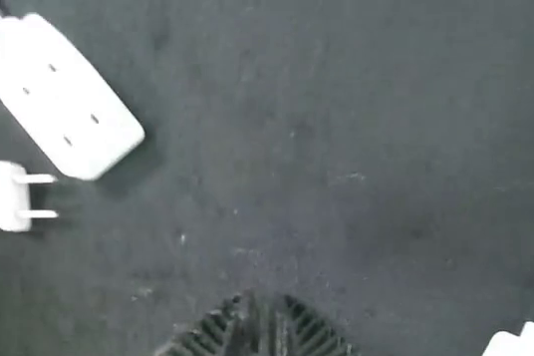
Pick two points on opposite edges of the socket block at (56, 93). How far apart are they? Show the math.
Actual size ~ 3.3 cm
Endpoints: (20, 123), (91, 65)
Apparent size = sqrt((91 - 20)**2 + (123 - 65)**2) = 92 px
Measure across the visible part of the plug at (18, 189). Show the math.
Actual size ~ 2.5 cm
Endpoints: (18, 164), (18, 231)
Apparent size = 231 - 164 = 67 px
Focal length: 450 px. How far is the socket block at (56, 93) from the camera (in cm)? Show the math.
Distance from the camera = focal length * actual size / apparent size = 450 * 3.3 / 92 = 16.1 cm
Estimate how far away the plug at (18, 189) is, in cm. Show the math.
Distance from the camera = focal length * actual size / apparent size = 450 * 2.5 / 67 = 16.8 cm
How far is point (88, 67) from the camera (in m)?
0.158
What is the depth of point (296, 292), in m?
0.178
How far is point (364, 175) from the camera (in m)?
0.173
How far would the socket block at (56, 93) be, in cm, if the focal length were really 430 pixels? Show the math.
Distance from the camera = focal length * actual size / apparent size = 430 * 3.3 / 92 = 15.4 cm
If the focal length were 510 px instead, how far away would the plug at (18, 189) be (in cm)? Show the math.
Distance from the camera = focal length * actual size / apparent size = 510 * 2.5 / 67 = 19.0 cm
